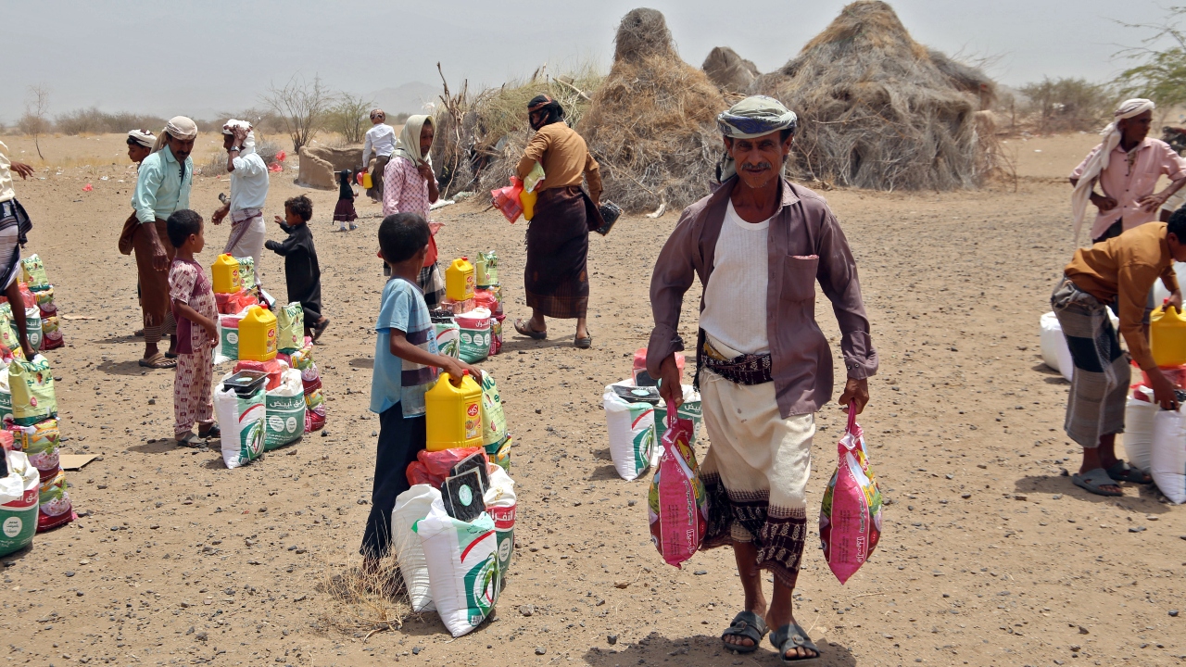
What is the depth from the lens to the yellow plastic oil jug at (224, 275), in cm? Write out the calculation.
Edges: (226, 253), (226, 293)
Actual span across the line of sight ≈ 30.8 cm
Span in pixels = 293 - 253 = 40 px
Focal length ≈ 930 px
Depth = focal length × actual span / span in pixels = 930 × 30.8 / 40 = 716.1 cm
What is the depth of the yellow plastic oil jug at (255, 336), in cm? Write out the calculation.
Edges: (258, 305), (258, 361)
Actual span across the line of sight ≈ 32.2 cm
Span in pixels = 361 - 305 = 56 px
Depth = focal length × actual span / span in pixels = 930 × 32.2 / 56 = 534.8 cm
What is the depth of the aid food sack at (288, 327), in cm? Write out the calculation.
Edges: (289, 303), (291, 353)
Actual span across the line of sight ≈ 32.0 cm
Span in pixels = √((291 - 289)² + (353 - 303)²) = 50 px
Depth = focal length × actual span / span in pixels = 930 × 32.0 / 50 = 595.2 cm
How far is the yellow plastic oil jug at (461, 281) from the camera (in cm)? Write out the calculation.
Edges: (460, 257), (460, 301)
Actual span across the line of sight ≈ 32.9 cm
Span in pixels = 301 - 257 = 44 px
Depth = focal length × actual span / span in pixels = 930 × 32.9 / 44 = 695.4 cm
